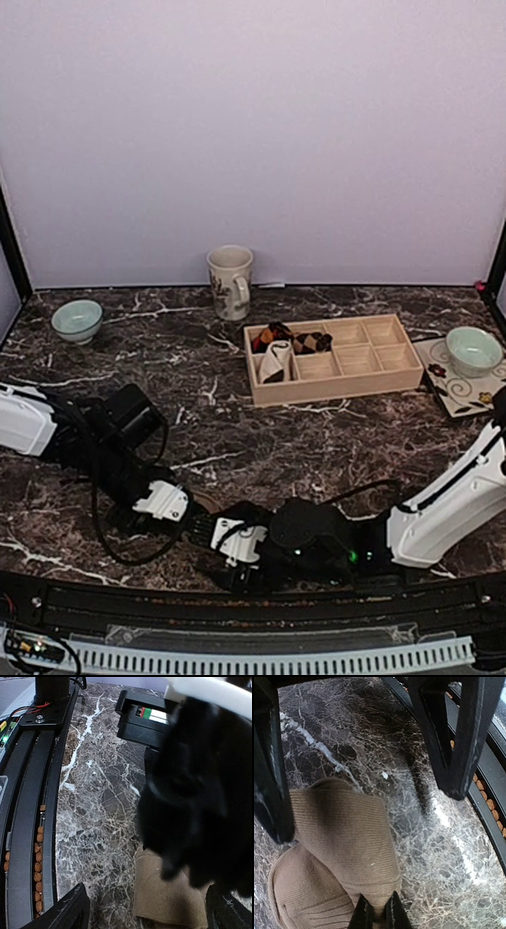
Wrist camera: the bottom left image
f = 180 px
Prompt: The sock at (166, 894), relative to the gripper: left side or right side?
Response: Right

